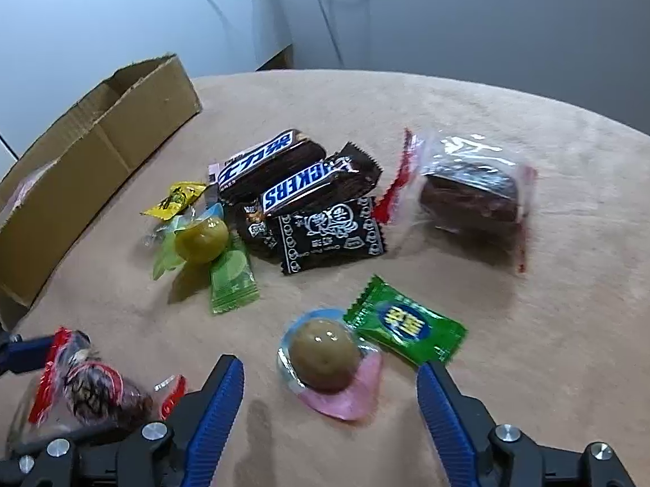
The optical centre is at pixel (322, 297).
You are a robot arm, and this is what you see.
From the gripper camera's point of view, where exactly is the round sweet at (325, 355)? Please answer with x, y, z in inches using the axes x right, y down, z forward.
(0.0, 1.2, 5.0)
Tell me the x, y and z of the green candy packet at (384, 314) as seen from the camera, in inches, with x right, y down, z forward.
(0.9, 0.6, 5.4)
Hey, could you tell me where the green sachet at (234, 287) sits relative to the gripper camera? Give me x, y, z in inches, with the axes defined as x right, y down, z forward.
(-1.8, 0.2, 6.5)
